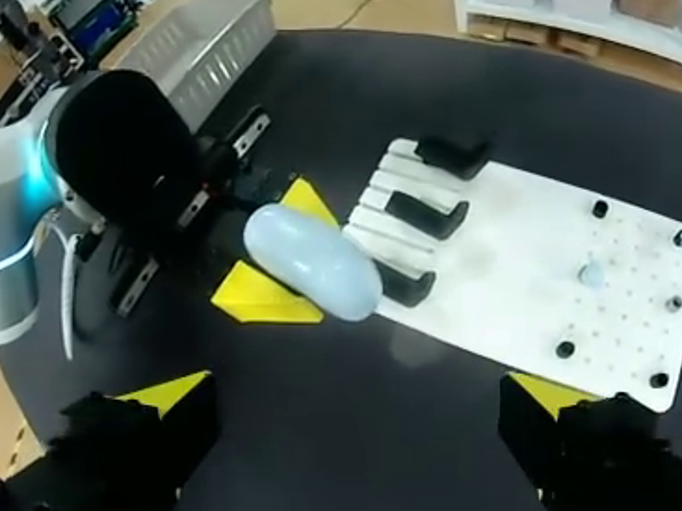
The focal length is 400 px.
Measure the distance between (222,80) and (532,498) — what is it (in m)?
0.568

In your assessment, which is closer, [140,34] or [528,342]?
[528,342]

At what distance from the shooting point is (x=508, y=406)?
3.72 inches

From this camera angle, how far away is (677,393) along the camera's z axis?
0.194 m

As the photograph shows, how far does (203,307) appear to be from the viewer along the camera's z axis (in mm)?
349

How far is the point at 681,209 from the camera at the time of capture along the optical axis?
24.4 centimetres

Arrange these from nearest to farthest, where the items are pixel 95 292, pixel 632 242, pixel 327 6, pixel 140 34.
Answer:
pixel 632 242, pixel 95 292, pixel 327 6, pixel 140 34

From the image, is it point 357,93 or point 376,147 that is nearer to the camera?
point 376,147

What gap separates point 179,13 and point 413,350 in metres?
0.683

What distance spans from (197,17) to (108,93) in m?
0.568

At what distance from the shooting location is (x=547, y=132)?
319 mm

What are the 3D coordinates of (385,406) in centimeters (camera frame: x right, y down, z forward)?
(3.0, 10.8, 26.7)

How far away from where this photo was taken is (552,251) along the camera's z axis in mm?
268

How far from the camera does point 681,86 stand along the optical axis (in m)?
1.050

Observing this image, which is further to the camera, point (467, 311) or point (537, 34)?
point (537, 34)

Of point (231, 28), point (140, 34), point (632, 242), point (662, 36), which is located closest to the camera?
point (632, 242)

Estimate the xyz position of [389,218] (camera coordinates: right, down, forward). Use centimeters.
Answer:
(4.0, -3.1, 32.4)

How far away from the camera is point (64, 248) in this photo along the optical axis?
0.462m

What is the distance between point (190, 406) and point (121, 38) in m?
3.968

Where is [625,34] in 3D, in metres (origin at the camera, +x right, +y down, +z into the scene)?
(1.088, -0.862, 1.047)

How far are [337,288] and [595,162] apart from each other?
29.2 cm

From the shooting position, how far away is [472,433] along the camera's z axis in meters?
0.239

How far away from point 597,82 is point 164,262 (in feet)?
1.416
